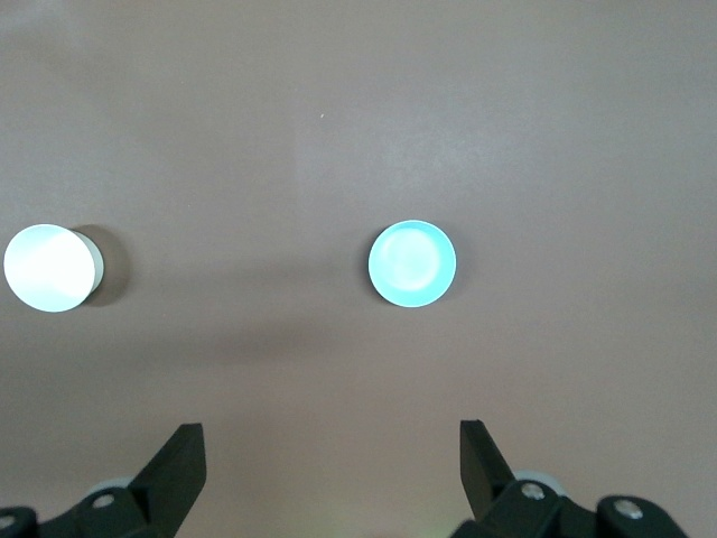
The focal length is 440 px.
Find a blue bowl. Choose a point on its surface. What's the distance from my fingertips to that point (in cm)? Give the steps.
Where the fingertips would meet: at (332, 428), depth ≈ 16.4 cm
Blue bowl: at (412, 262), depth ≈ 62.0 cm
Forward = object depth − fingertip depth = 62.0 − 16.4 = 45.6 cm
Right of the fingertips ≈ 8.4 cm
Down from the fingertips ≈ -7.1 cm
Total distance = √(forward² + right² + down²) = √(45.6² + 8.4² + (-7.1)²) = 46.9 cm
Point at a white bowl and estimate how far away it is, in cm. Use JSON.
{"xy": [49, 269], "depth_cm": 59.7}
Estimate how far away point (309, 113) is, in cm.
59.6
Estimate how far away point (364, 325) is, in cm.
64.9
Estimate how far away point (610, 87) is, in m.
0.595
